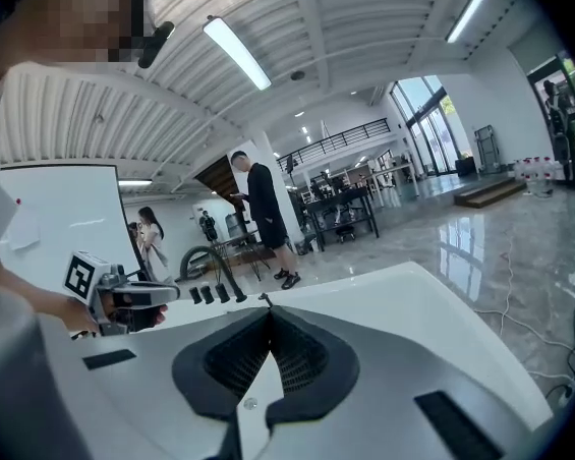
what is distance between the surface at (134, 168) and the surface at (328, 218)
I need it in metres.
4.19 metres
Estimate, in the real 3D scene, the distance from the surface at (285, 250) to the surface at (343, 199). I need it in metres.
1.31 metres
Could you estimate how far the surface at (328, 218) is from the camera? I need it in metres.
3.30 metres
Which sits further from the lens, the surface at (264, 115) or the surface at (237, 254)?
the surface at (237, 254)
The surface at (134, 168) vs the surface at (285, 250): is the first one farther from the camera? Return a boolean.
true
the depth at the surface at (343, 199)? I need it in metres.
2.39 metres
